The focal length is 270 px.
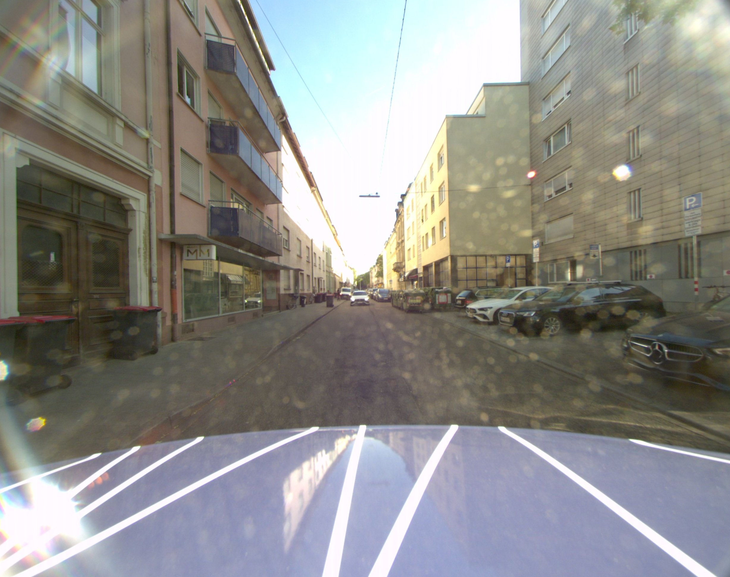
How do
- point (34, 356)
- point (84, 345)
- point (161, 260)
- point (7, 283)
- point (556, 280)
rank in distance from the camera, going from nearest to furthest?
point (34, 356) < point (7, 283) < point (84, 345) < point (161, 260) < point (556, 280)

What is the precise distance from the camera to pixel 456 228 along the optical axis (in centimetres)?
1955

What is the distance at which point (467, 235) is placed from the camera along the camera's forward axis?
64.1 feet

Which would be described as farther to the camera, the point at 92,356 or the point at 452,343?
the point at 452,343

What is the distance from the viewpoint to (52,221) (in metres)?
4.56

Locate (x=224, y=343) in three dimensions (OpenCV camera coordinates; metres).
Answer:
(-4.13, 1.60, 7.86)

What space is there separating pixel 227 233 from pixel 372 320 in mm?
7741

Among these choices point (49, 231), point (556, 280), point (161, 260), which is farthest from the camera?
point (556, 280)

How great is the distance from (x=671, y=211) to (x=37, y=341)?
1839 cm

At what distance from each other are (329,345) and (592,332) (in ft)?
27.5

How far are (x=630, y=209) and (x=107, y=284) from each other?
761 inches

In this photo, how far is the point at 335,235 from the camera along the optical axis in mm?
52181

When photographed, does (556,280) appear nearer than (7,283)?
No

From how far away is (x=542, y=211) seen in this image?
60.6ft

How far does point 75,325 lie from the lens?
4.94 meters

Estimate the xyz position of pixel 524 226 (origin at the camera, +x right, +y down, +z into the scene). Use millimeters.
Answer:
(11394, -4397, 19567)

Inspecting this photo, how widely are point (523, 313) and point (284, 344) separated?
284 inches

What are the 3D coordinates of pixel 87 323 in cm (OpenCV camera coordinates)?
(-535, 68, 518)

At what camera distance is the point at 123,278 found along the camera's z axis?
234 inches

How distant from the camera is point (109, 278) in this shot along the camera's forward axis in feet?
18.6

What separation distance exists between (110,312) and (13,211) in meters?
2.30

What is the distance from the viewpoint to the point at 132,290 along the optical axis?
6013 millimetres

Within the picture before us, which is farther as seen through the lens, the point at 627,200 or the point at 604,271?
the point at 604,271
